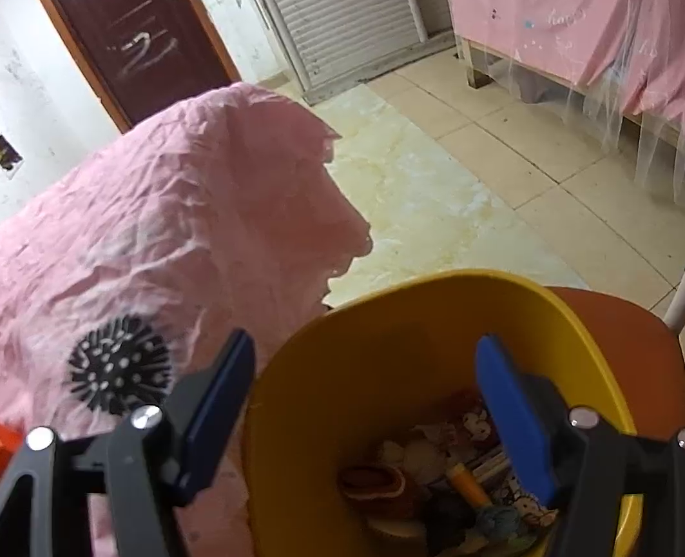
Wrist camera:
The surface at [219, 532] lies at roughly 13.2cm from the camera.
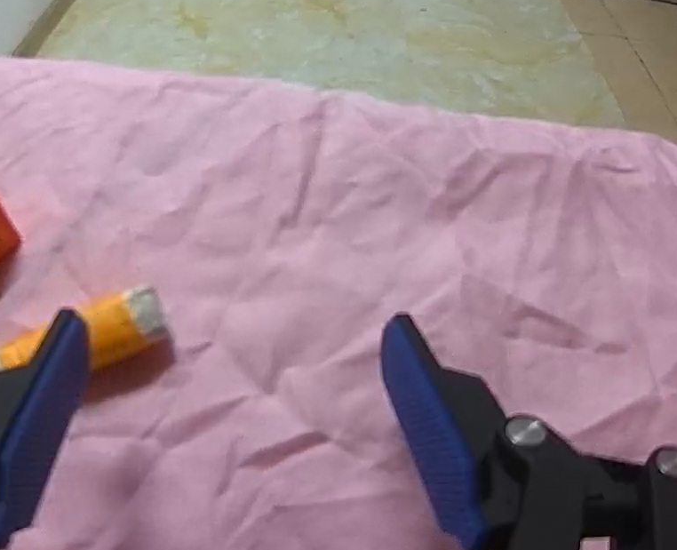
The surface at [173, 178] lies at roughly 17.8cm from the camera.
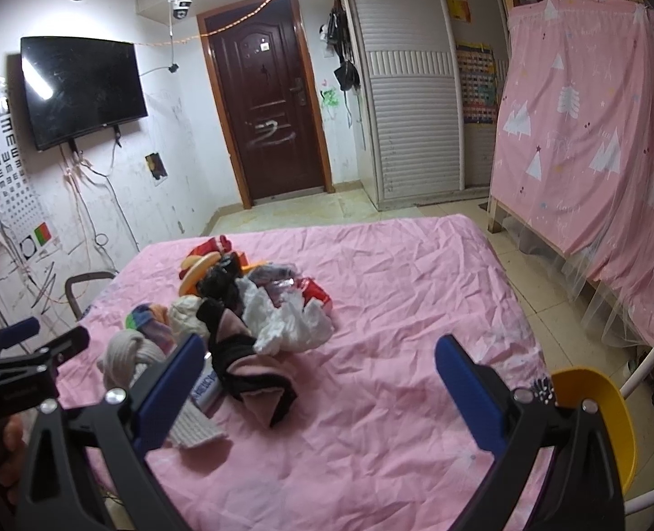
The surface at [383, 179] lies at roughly 199.4cm from the camera.
